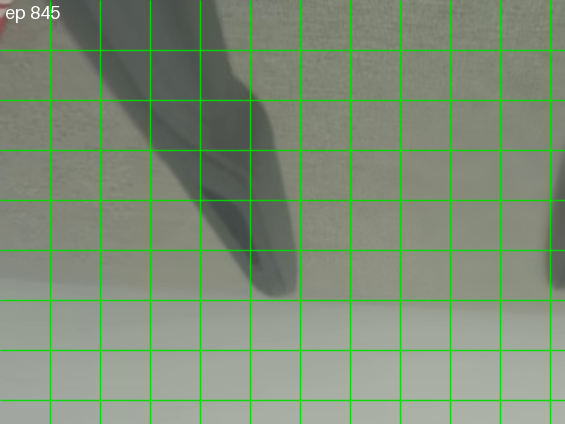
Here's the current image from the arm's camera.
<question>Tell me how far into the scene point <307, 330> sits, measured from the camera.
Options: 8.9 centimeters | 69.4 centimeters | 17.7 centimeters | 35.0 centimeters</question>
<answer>69.4 centimeters</answer>
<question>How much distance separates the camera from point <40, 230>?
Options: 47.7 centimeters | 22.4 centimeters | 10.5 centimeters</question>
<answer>47.7 centimeters</answer>
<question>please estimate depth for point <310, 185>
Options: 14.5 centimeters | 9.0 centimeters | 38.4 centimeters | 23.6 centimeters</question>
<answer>38.4 centimeters</answer>
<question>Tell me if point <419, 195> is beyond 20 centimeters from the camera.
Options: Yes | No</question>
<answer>Yes</answer>
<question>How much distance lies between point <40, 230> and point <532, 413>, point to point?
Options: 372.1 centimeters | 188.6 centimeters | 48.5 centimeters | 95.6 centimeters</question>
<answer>48.5 centimeters</answer>
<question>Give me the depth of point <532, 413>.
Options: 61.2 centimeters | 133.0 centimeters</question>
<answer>61.2 centimeters</answer>
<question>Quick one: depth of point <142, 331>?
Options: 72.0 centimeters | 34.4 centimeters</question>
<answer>72.0 centimeters</answer>
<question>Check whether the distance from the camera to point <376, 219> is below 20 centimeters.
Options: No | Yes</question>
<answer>No</answer>
